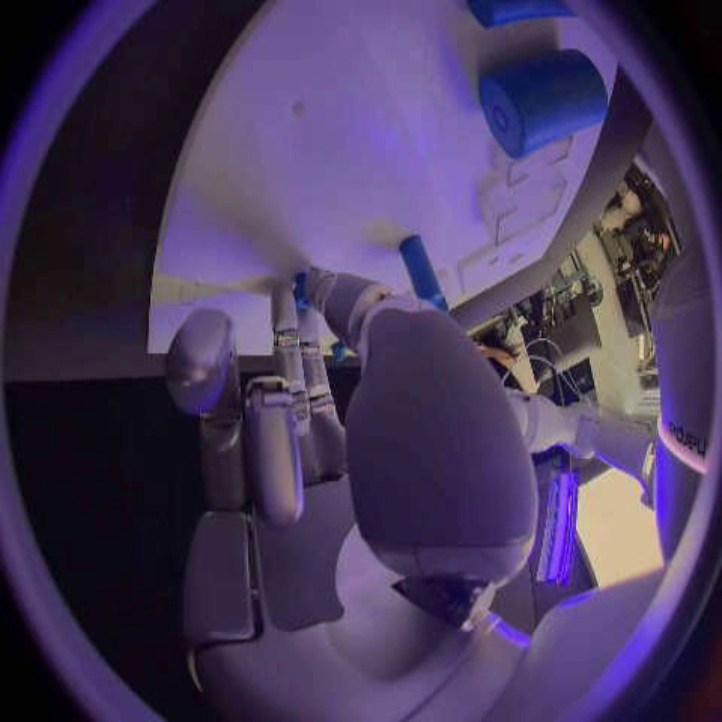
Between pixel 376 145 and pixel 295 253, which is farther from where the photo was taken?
pixel 295 253

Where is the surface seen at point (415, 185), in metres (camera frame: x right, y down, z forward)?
(0.032, -0.076, 0.092)

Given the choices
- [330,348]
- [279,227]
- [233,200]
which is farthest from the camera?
[330,348]

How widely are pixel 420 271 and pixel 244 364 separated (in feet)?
0.799

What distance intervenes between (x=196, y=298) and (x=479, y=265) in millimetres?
268

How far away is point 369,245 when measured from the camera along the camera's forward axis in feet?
0.406

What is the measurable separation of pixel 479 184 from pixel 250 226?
5.39 inches

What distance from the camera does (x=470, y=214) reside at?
0.123 meters

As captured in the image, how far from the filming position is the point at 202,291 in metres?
0.101

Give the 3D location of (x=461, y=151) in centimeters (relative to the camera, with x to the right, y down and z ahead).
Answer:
(5.5, -8.8, 7.7)

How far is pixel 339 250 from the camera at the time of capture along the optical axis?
11.8cm

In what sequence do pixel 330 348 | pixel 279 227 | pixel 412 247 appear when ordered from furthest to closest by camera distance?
1. pixel 330 348
2. pixel 412 247
3. pixel 279 227

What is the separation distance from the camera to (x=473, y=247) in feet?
0.536

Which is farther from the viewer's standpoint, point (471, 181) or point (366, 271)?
point (366, 271)

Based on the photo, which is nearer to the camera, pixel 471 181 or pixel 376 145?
pixel 376 145

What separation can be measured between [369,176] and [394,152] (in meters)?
0.015

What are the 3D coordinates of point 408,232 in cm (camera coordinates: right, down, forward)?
(3.5, -6.8, 12.3)

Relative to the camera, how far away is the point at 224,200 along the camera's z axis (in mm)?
64

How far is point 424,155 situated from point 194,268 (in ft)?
0.420

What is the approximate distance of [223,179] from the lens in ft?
0.184

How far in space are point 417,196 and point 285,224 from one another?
0.244 ft

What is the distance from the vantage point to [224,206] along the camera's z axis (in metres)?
0.066

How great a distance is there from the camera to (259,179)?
0.212 ft
